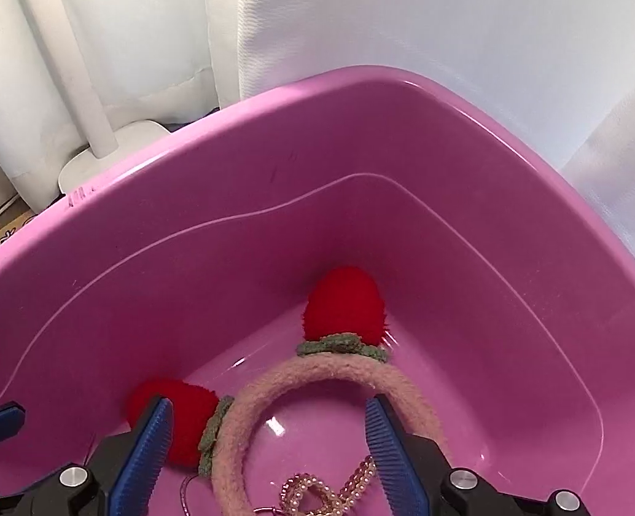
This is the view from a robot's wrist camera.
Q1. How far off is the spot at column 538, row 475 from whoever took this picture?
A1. The spot at column 538, row 475 has a depth from the camera of 7 in.

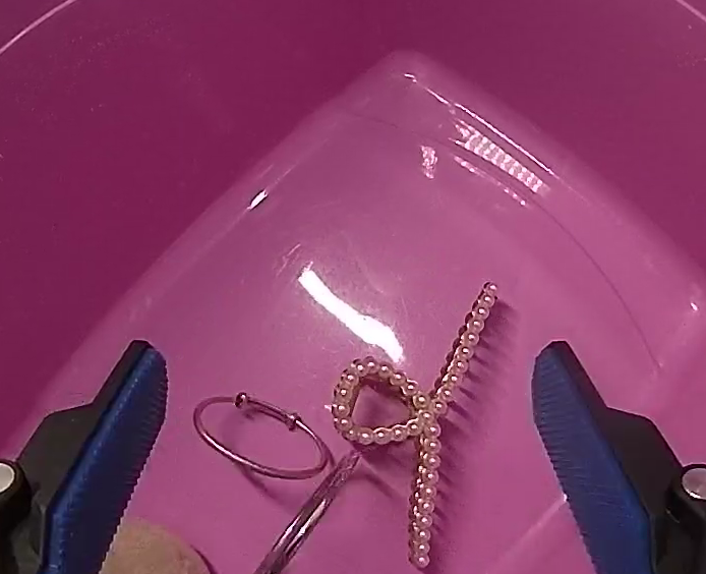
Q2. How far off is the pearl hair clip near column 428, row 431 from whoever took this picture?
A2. The pearl hair clip near column 428, row 431 has a depth from the camera of 9 in.

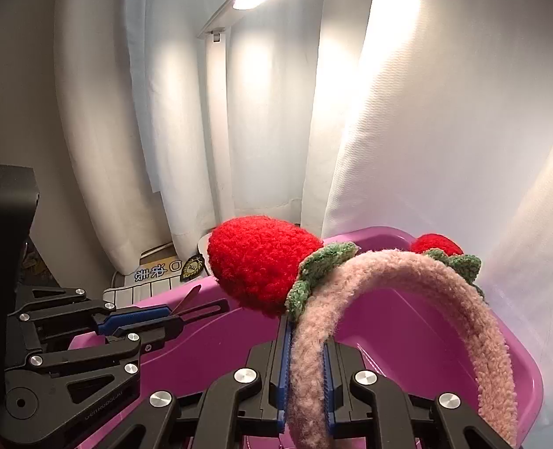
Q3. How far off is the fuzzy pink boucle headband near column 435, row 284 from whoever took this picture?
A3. The fuzzy pink boucle headband near column 435, row 284 has a depth from the camera of 4 in.

